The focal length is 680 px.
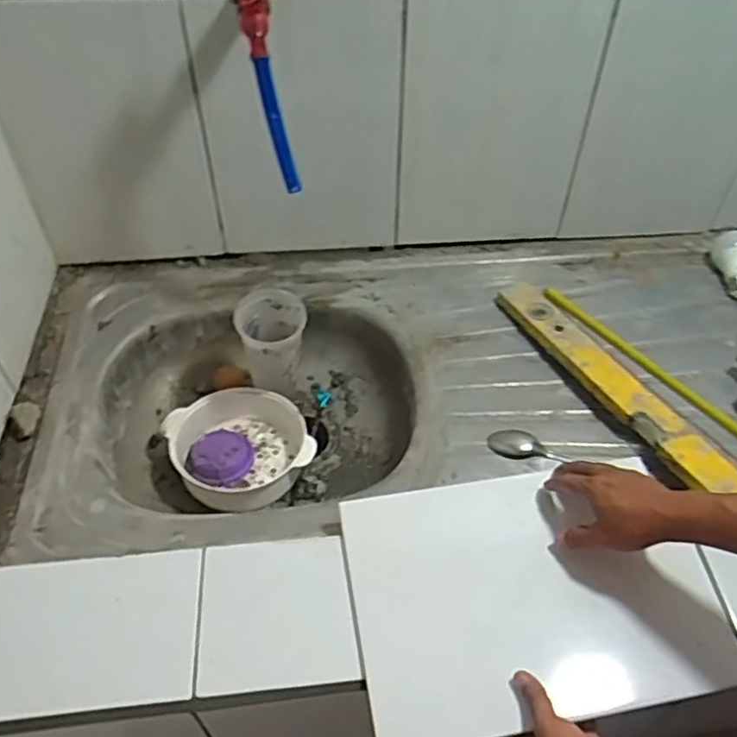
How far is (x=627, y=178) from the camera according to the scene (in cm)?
105.0

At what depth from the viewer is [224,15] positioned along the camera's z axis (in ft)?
2.595

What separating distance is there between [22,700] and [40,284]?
0.546 metres

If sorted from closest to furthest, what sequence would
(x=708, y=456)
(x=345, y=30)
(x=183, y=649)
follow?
1. (x=183, y=649)
2. (x=708, y=456)
3. (x=345, y=30)

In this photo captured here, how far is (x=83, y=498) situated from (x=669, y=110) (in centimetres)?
94.0

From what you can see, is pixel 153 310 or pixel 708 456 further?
pixel 153 310

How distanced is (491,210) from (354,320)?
28.2 cm

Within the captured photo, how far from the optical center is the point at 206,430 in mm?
967

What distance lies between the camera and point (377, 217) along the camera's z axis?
3.393 ft

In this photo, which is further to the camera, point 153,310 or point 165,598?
point 153,310

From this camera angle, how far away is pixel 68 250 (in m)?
0.985

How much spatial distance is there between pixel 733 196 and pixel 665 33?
32.4cm

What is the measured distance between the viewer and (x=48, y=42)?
2.587 feet

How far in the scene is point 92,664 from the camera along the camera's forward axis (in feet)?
2.045

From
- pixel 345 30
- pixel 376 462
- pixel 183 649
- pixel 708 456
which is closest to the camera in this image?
pixel 183 649

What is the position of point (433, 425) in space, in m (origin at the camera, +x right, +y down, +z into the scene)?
(0.082, 0.071, 0.853)

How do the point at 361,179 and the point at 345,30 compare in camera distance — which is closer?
the point at 345,30

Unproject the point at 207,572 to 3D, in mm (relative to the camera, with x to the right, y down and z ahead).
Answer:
(-158, 201, 673)

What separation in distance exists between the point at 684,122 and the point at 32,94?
34.70 inches

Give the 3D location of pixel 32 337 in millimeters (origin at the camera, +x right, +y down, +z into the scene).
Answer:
(-437, -40, 909)

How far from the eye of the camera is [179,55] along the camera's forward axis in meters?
0.816

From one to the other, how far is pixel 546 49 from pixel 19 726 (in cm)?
93.4

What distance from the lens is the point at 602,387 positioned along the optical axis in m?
0.837
